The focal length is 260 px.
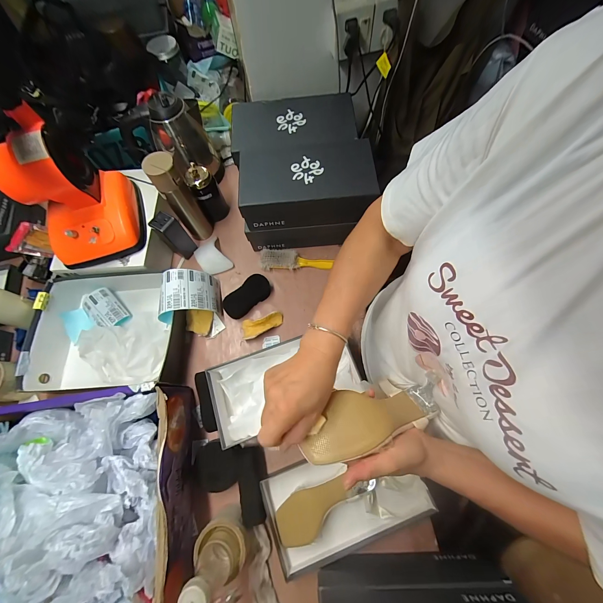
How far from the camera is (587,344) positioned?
0.530ft

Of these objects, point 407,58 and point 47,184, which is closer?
point 47,184

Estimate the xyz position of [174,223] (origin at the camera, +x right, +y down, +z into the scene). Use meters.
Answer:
(-0.303, -0.185, 0.621)

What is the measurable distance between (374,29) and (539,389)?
806mm

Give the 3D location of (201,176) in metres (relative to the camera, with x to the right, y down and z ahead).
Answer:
(-0.246, -0.306, 0.638)

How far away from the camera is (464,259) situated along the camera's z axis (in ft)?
0.730

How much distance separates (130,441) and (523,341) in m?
0.572

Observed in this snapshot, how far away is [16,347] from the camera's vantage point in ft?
2.078

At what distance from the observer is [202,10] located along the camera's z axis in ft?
2.685

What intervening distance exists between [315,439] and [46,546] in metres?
0.448

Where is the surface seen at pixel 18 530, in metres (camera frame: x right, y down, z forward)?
(-0.418, 0.338, 0.384)

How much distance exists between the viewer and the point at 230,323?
65.8 cm

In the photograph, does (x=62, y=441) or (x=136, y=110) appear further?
(x=136, y=110)

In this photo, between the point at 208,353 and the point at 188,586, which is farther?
the point at 208,353

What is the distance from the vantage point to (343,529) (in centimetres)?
50.9

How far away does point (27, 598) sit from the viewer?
1.285 ft

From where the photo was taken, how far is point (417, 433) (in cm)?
32.0

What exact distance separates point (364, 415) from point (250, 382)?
0.308 metres

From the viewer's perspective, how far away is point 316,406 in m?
0.292

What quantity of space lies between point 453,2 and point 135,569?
4.158 feet

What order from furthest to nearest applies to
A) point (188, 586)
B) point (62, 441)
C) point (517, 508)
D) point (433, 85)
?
1. point (433, 85)
2. point (62, 441)
3. point (188, 586)
4. point (517, 508)

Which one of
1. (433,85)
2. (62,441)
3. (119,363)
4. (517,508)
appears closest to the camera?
(517,508)

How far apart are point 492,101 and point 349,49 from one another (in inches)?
24.20
